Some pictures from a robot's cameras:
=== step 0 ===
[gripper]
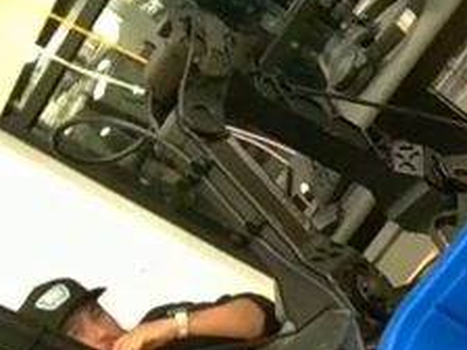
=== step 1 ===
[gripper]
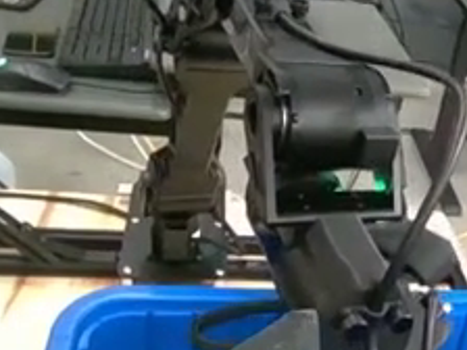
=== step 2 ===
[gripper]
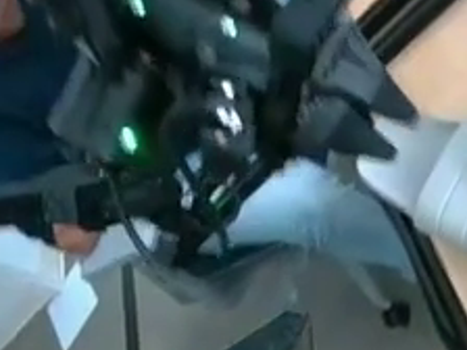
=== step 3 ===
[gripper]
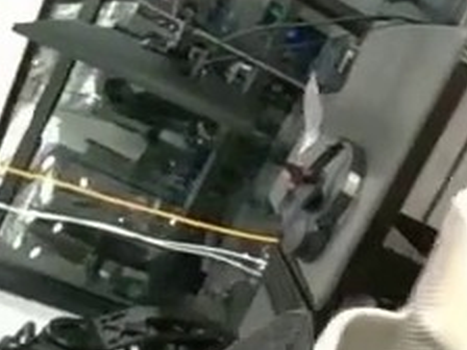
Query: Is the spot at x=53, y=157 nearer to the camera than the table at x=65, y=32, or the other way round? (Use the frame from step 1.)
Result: The table at x=65, y=32 is nearer.
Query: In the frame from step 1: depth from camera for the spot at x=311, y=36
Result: That's 43 cm.
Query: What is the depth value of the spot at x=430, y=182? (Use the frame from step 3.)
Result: Roughly 319 cm.
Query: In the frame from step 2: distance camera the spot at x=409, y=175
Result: Close to 54 cm.
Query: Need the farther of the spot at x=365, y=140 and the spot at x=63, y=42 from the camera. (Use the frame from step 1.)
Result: The farther one is the spot at x=63, y=42.
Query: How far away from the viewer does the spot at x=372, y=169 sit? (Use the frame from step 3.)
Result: Maybe 104 cm.
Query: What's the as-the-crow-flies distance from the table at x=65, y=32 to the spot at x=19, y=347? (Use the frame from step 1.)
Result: My estimate is 72 cm.
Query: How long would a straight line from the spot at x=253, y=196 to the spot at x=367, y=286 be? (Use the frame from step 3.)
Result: About 261 cm.
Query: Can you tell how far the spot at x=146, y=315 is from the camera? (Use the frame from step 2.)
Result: Looks like 263 cm.
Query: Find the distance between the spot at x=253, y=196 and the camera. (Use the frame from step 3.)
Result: 363 cm, roughly.
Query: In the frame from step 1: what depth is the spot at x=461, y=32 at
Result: Depth: 265 cm.
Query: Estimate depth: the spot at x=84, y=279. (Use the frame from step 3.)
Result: About 384 cm.
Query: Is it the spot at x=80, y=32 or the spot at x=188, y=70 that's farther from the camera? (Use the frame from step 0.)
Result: Farther: the spot at x=80, y=32
